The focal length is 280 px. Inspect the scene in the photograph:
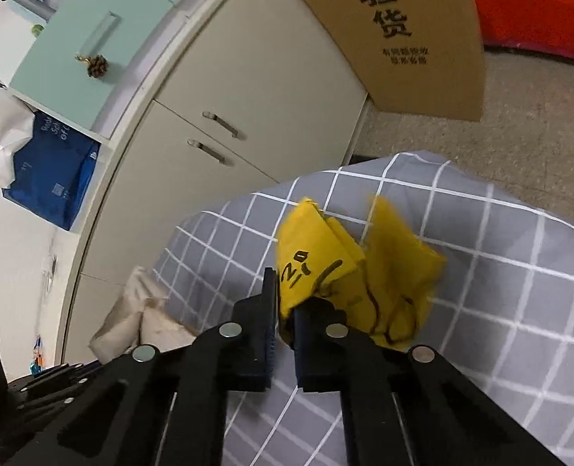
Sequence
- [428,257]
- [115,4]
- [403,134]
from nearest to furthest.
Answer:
[428,257], [115,4], [403,134]

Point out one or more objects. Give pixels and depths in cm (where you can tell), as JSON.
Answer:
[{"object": "newspaper", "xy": [137, 316], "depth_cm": 16.5}, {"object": "blue bag", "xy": [52, 167], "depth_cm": 45.3}, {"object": "crumpled yellow paper bag", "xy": [354, 270]}]

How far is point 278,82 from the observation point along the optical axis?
0.656 meters

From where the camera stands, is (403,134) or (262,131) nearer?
(262,131)

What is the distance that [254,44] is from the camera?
0.564 metres

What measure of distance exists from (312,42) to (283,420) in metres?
0.880

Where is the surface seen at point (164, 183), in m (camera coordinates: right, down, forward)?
(-0.253, -0.098, 0.532)

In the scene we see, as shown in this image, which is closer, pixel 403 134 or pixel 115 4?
pixel 115 4

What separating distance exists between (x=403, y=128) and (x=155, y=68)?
2.825 ft

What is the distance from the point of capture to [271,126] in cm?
69.1

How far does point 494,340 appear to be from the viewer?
0.380ft

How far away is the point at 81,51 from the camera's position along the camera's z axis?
0.367m

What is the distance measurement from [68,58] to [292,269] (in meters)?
0.629

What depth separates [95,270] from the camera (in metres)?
0.466

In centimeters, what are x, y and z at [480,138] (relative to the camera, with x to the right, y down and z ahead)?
(66.3, -30.5, 74.4)

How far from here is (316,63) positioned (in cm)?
73.0

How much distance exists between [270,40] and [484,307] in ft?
2.381

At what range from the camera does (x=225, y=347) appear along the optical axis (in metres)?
0.075
